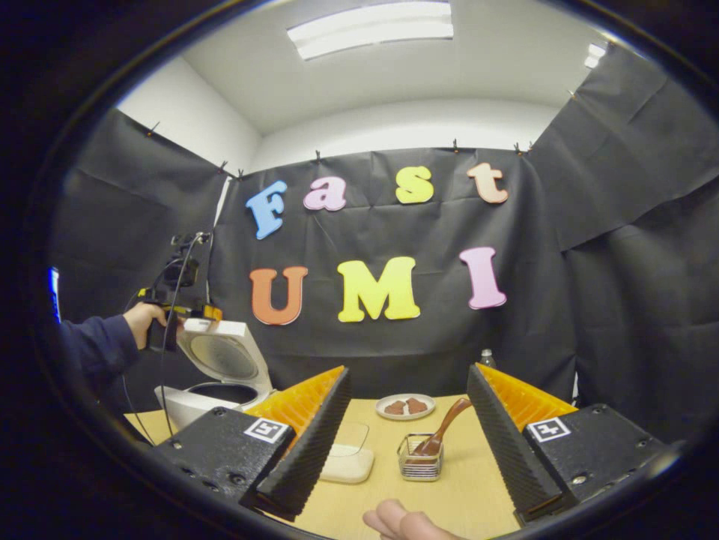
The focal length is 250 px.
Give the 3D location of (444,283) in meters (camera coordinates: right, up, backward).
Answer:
(0.356, -0.067, -0.968)

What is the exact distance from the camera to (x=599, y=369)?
20.01 inches

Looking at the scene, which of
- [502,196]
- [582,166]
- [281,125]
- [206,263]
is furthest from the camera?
[281,125]

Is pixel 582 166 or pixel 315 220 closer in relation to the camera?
pixel 582 166

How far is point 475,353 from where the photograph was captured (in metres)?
0.855

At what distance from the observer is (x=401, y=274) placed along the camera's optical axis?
1034mm

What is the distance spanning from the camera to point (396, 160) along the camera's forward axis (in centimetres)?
117.5

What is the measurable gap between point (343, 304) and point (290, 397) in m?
0.939

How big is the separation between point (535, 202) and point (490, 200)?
0.256 metres

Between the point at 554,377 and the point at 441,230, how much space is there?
0.974 metres

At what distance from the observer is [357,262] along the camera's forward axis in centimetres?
109.5

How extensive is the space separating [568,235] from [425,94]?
2040mm

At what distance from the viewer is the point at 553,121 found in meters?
0.655

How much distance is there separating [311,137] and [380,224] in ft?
4.803

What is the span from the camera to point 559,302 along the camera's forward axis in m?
0.786

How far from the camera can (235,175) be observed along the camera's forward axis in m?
1.344

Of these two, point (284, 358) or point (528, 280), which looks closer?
point (528, 280)

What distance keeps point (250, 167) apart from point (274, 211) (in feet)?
4.184

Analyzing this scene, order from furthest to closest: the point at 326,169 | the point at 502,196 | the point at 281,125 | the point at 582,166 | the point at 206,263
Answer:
the point at 281,125, the point at 326,169, the point at 206,263, the point at 502,196, the point at 582,166

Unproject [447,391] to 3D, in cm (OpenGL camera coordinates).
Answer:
(34.3, -58.0, -83.8)

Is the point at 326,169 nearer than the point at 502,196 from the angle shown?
No

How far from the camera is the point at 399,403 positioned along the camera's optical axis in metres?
0.697

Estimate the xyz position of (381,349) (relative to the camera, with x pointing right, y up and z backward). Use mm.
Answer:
(81, -372, -939)
